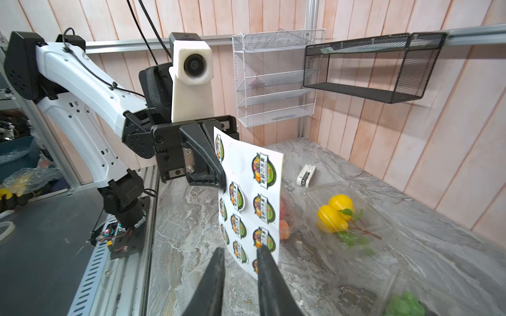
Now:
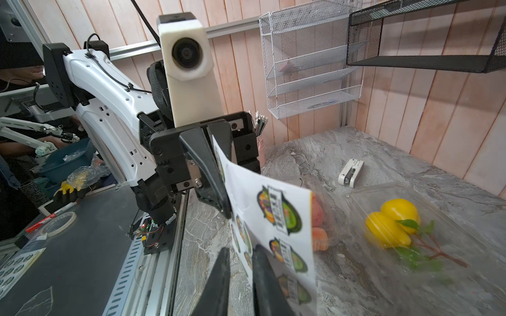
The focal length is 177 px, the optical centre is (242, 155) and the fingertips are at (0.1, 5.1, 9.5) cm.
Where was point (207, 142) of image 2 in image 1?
[204, 134]
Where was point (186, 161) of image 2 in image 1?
[183, 149]
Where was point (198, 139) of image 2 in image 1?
[196, 131]
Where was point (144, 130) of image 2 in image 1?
[129, 128]
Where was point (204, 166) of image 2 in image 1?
[203, 151]
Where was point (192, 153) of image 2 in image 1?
[191, 142]
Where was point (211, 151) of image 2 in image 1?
[208, 141]
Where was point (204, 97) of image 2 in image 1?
[200, 100]
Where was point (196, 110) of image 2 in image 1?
[193, 110]
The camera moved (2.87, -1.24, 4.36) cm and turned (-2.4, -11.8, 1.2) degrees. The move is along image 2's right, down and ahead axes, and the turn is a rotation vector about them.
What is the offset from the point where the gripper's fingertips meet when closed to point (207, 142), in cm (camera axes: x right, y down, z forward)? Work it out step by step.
In image 1: (204, 134)
Lens distortion: small
Corrected for the turn = (204, 134) rotated by (2.4, 11.8, -1.2) degrees = (240, 127)
Shift in x = 240 - 207 = 33 px
Pixels from centre = 240 - 242 = -2 px
Depth = (focal length × move right - pixels from centre × move ahead) / shift = (177 × 2.87 - (-2) × 4.36) / 33 = (507.99 - (-8.72)) / 33 = 516.71 / 33 = 15.7 cm
Right of the camera = (x - centre x) × depth / focal length = (207 - 242) × 15.7 / 177 = -3.1 cm
Down from the camera = (y - centre y) × depth / focal length = (142 - 155) × 15.7 / 177 = -1.2 cm
Offset = (right, down, depth) - fingertips = (-3.1, -1.2, 15.7) - (0.1, 5.1, 9.5) = (-3.2, -6.3, 6.2) cm
Would the fingertips close on that exact spot? no
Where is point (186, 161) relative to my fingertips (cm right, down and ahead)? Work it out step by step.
In image 1: (183, 149)
Lens distortion: small
Corrected for the turn = (183, 149) rotated by (2.4, 11.8, -1.2) degrees = (221, 143)
Shift in x = 221 - 186 = 35 px
Pixels from centre = 221 - 242 = -21 px
Depth = (focal length × move right - pixels from centre × move ahead) / shift = (177 × 2.87 - (-21) × 4.36) / 35 = (507.99 - (-91.56)) / 35 = 599.55 / 35 = 17.1 cm
Right of the camera = (x - centre x) × depth / focal length = (186 - 242) × 17.1 / 177 = -5.4 cm
Down from the camera = (y - centre y) × depth / focal length = (161 - 155) × 17.1 / 177 = 0.6 cm
Offset = (right, down, depth) - fingertips = (-5.4, 0.6, 17.1) - (0.1, 5.1, 9.5) = (-5.5, -4.5, 7.6) cm
Would the fingertips close on that exact spot? no
